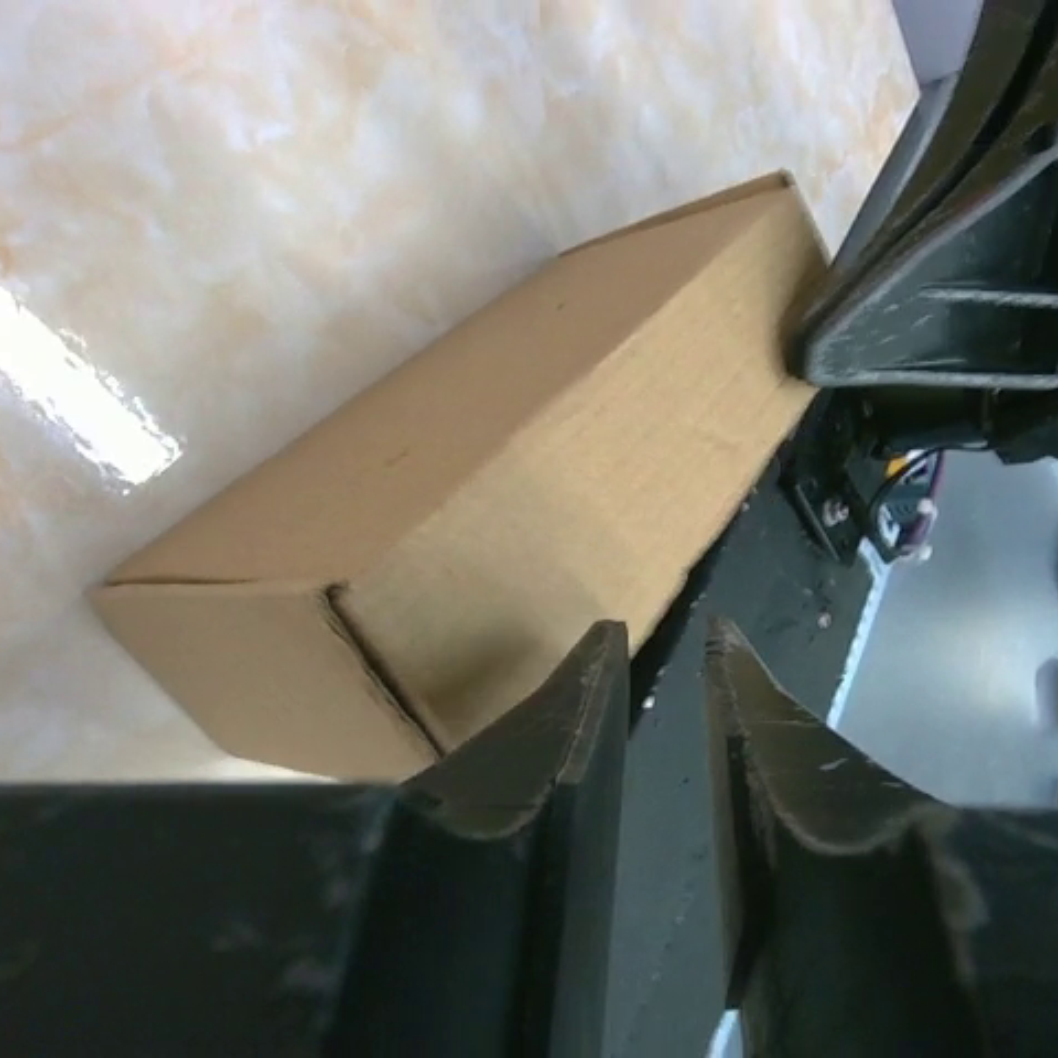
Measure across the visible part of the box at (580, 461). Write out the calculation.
Real size ~ 17.1 cm
Opposite edges: (201, 725), (789, 317)
Size in the image = sqrt((789 - 201)**2 + (725 - 317)**2) = 716 px
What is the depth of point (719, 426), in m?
0.200
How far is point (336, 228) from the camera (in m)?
0.227
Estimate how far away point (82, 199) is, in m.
0.180
